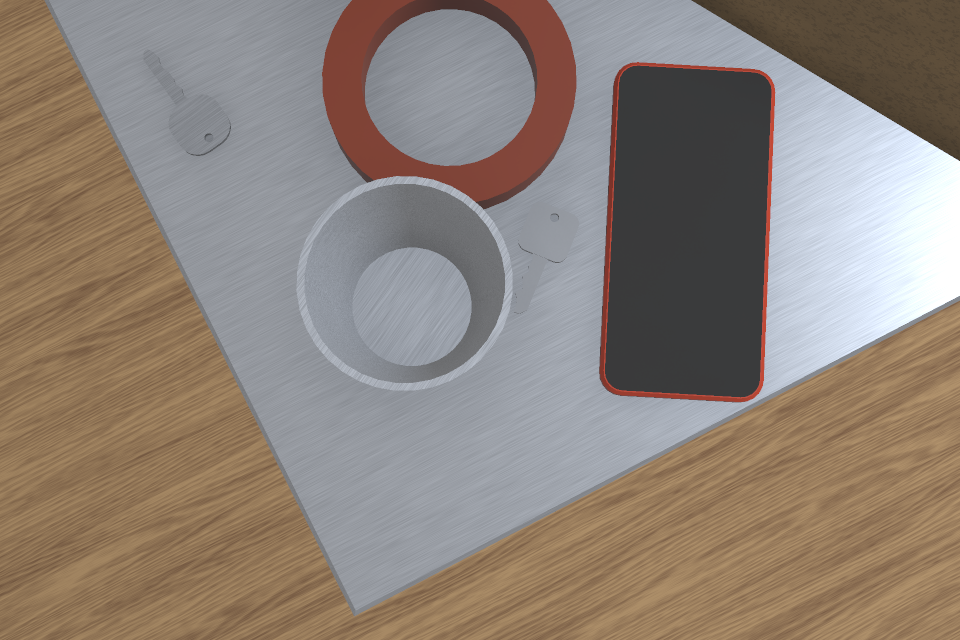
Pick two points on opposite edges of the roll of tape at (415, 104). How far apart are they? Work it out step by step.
Physical span ≈ 10.7 cm
Opposite edges: (325, 104), (573, 104)
Span in pixels = 573 − 325 = 248 px
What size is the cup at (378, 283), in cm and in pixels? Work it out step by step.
Physical span ≈ 8.3 cm
Opposite edges: (297, 283), (512, 283)
Span in pixels = 512 − 297 = 215 px
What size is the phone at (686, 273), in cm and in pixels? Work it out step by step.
Physical span ≈ 14.7 cm
Opposite edges: (680, 398), (696, 66)
Span in pixels = √((696 − 680)² + (398 − 66)²) = 332 px
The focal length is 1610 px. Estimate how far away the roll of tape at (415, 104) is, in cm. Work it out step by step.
Depth = focal length × physical span ÷ span in pixels = 1610 × 10.7 ÷ 248 = 69.5 cm
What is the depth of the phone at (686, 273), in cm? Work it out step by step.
Depth = focal length × physical span ÷ span in pixels = 1610 × 14.7 ÷ 332 = 71.3 cm
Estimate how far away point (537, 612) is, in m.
1.420
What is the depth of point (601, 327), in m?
0.707
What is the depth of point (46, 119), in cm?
145.8
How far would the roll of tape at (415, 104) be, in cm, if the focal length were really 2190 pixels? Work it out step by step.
Depth = focal length × physical span ÷ span in pixels = 2190 × 10.7 ÷ 248 = 94.5 cm
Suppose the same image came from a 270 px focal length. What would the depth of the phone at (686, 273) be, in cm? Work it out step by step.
Depth = focal length × physical span ÷ span in pixels = 270 × 14.7 ÷ 332 = 12.0 cm
